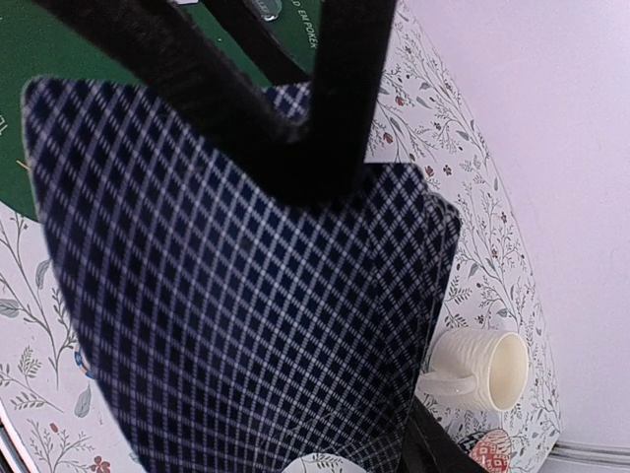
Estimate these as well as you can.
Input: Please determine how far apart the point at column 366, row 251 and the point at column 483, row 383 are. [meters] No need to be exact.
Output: 0.30 m
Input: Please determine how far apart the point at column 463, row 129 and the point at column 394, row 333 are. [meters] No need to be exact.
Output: 0.51 m
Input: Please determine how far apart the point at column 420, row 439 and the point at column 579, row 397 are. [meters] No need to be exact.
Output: 0.68 m
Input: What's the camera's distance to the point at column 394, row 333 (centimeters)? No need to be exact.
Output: 7 cm
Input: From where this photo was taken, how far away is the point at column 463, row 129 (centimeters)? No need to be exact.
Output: 49 cm
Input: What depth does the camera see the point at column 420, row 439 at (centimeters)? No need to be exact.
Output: 7 cm
